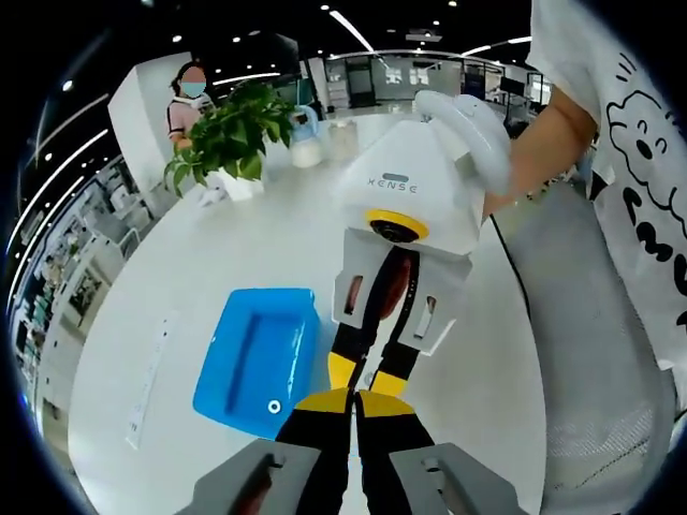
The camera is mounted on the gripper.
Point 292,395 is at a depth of 19.7 cm.
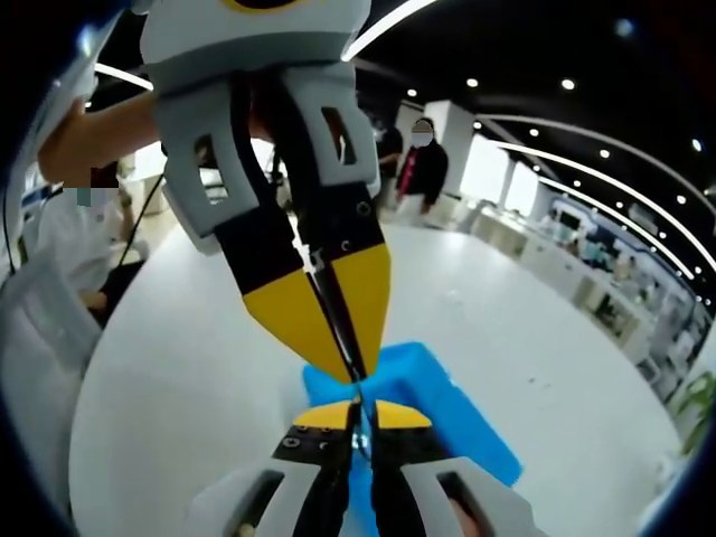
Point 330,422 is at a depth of 8.5 cm.
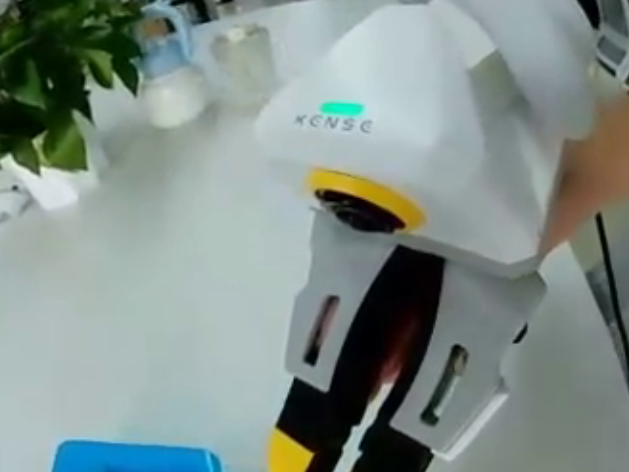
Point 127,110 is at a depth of 78.3 cm.
